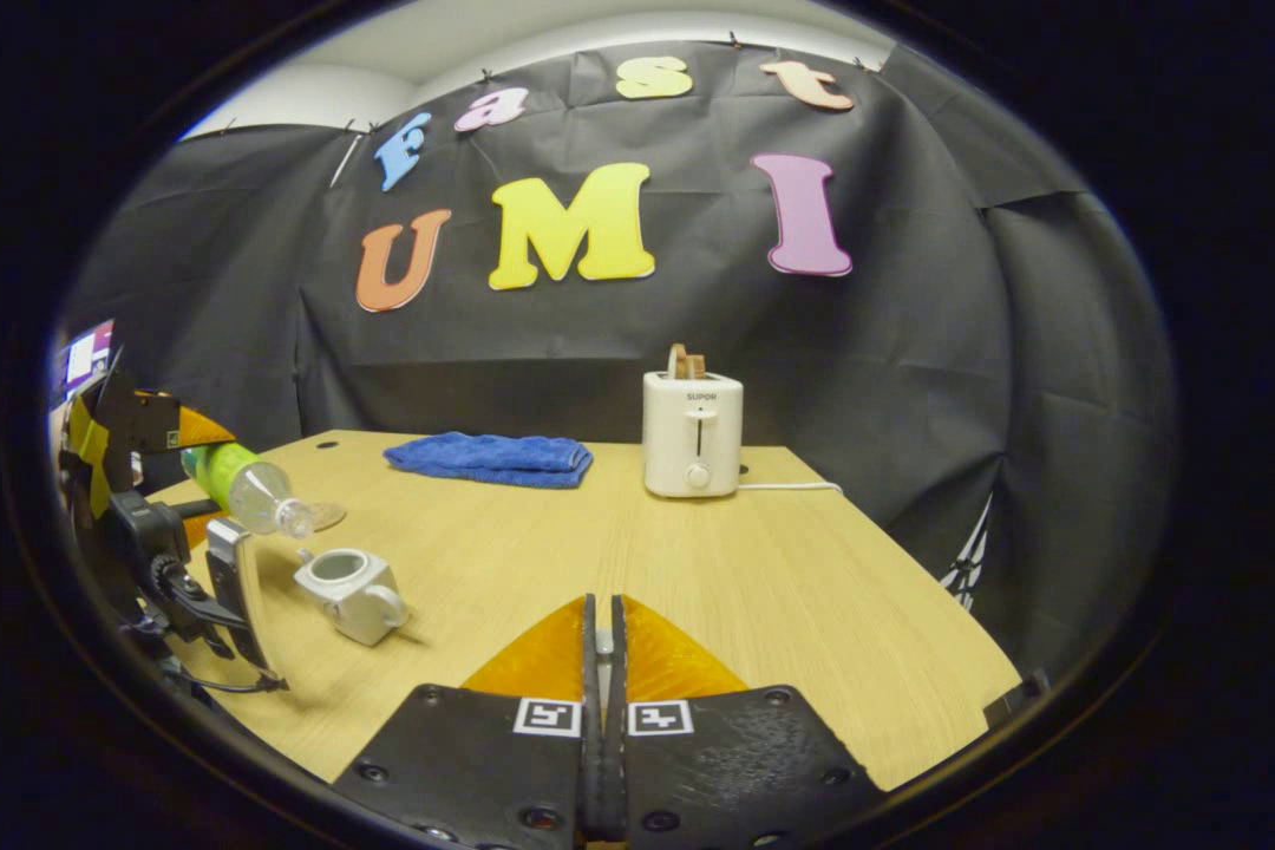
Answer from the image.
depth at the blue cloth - 552 millimeters
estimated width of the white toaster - 125 millimeters
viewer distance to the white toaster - 443 millimeters
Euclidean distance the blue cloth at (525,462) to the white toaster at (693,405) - 266 millimeters
